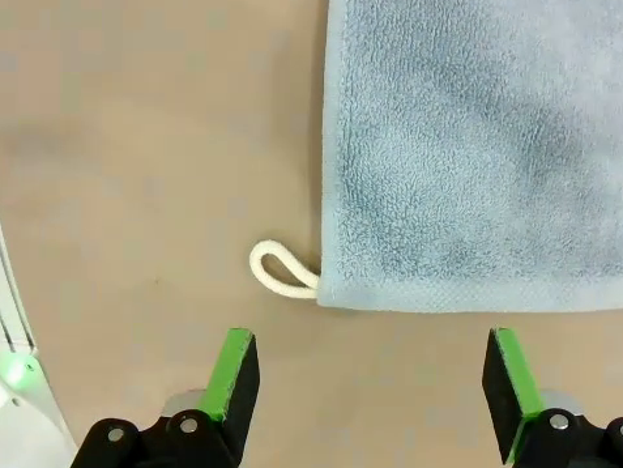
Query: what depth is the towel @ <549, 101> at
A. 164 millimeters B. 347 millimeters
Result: A
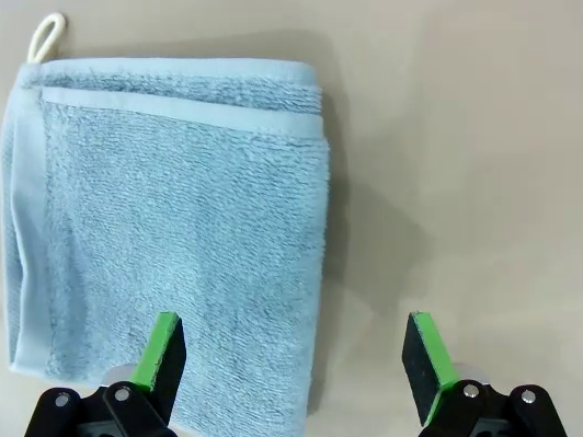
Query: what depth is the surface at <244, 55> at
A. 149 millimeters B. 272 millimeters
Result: A
